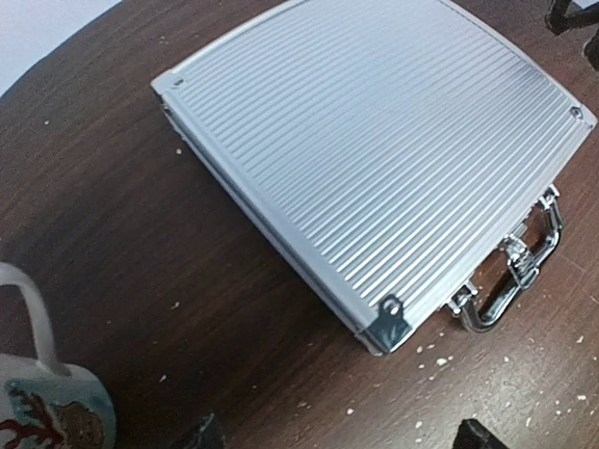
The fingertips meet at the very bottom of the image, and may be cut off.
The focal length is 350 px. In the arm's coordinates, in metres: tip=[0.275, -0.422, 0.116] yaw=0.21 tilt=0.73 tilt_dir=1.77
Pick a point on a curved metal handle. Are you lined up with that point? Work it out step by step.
Curved metal handle: at (525, 264)
Where the gripper would land, going straight down: (335, 404)
Error right in the picture ≈ 0.115 m
Error up in the picture ≈ 0.078 m
Picture right, in the arm's axes = (cos(yaw), sin(yaw)) = (cos(0.21), sin(0.21)) = (0.978, 0.208)
Picture up, in the arm's axes = (-sin(yaw), cos(yaw)) = (-0.208, 0.978)
Move = error right * picture right + error up * picture up = 0.115 * (0.978, 0.208) + 0.078 * (-0.208, 0.978) = (0.096, 0.100) m
Target = tip + move = (0.275, -0.422) + (0.096, 0.100) = (0.371, -0.322) m
Length of the move = sqrt(0.096^2 + 0.100^2) = 0.139 m
Lined up (within 0.02 m)? 0.139 >= 0.02, so no
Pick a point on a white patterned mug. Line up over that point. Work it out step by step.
White patterned mug: at (53, 416)
Where the gripper would land, going straight down: (335, 404)
Error right in the picture ≈ -0.142 m
Error up in the picture ≈ -0.017 m
Picture right, in the arm's axes = (cos(yaw), sin(yaw)) = (cos(0.21), sin(0.21)) = (0.978, 0.208)
Picture up, in the arm's axes = (-sin(yaw), cos(yaw)) = (-0.208, 0.978)
Move = error right * picture right + error up * picture up = -0.142 * (0.978, 0.208) + (-0.017) * (-0.208, 0.978) = (-0.135, -0.046) m
Target = tip + move = (0.275, -0.422) + (-0.135, -0.046) = (0.140, -0.468) m
Length of the move = sqrt((-0.135)^2 + (-0.046)^2) = 0.143 m
Lined up before moving (within 0.02 m)? 0.143 >= 0.02, so no
